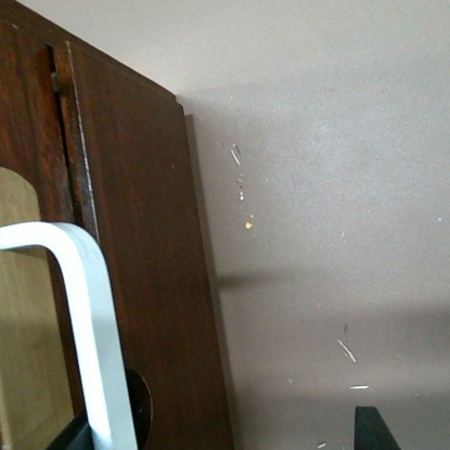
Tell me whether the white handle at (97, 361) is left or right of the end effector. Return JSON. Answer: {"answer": "left"}
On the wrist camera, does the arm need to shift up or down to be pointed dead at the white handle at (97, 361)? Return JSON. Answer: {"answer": "up"}
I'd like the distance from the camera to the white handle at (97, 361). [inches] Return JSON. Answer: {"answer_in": 5.1}
